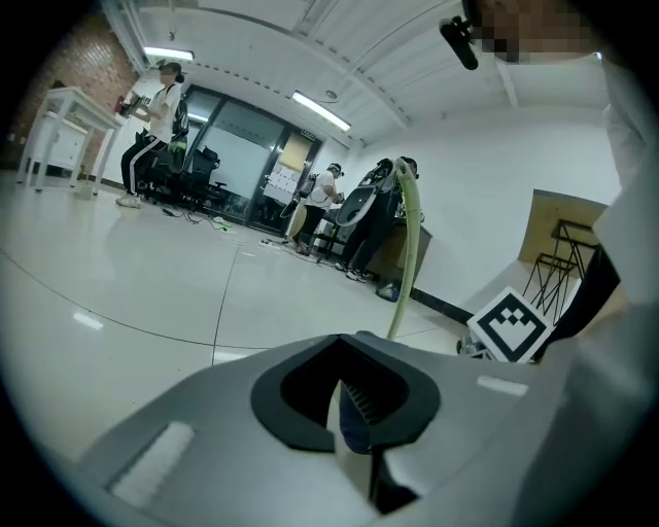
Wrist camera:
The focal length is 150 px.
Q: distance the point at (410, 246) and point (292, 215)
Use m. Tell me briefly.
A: It's about 3.50 meters.
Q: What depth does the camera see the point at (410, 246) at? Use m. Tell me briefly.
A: About 0.23 meters from the camera.
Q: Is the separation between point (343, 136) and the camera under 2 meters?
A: No
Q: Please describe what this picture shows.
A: A fisheye view of a bright white room with a shiny tiled floor, where several people are standing near tables and equipment, with a gripper in the foreground.
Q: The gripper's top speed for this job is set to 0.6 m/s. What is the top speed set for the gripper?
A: 0.6 m/s
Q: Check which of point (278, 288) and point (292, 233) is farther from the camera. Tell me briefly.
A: The more distant is point (292, 233).
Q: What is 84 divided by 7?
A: It is 12.
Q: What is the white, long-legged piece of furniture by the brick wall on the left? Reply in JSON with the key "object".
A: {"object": "table"}
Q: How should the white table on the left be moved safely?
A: Lift it by its frame with a firm grip on both sides and keep it level, rather than dragging it across the shiny floor.
